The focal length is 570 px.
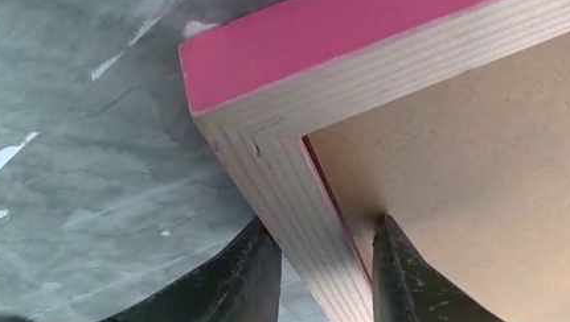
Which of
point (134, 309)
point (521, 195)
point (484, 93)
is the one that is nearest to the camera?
point (134, 309)

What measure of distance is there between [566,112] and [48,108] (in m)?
0.119

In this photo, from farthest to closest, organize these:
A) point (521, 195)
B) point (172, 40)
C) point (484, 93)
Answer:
1. point (521, 195)
2. point (484, 93)
3. point (172, 40)

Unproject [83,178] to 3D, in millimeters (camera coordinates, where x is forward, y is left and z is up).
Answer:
(126, 42, -4)

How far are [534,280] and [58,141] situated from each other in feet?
0.579

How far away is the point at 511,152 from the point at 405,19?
0.072 meters

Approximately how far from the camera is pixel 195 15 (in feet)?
0.332

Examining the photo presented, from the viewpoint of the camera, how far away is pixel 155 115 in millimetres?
117

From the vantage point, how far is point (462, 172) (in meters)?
0.149

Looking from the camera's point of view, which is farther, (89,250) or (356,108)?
(89,250)

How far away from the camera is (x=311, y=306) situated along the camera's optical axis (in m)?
0.200

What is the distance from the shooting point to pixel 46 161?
0.120 metres

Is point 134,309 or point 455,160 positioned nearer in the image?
point 134,309

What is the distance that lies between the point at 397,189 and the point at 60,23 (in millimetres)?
89

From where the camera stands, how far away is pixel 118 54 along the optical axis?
0.104m

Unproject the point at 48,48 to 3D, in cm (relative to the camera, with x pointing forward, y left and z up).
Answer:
(10.0, 3.9, 1.9)

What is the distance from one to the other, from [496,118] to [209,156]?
70 mm

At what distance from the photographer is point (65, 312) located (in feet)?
0.535

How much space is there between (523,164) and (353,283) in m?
0.057

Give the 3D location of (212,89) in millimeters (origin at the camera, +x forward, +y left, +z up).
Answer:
(96, 12, 12)

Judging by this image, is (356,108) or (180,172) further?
(180,172)

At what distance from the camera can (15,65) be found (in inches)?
3.98

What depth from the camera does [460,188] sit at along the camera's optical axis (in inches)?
6.09
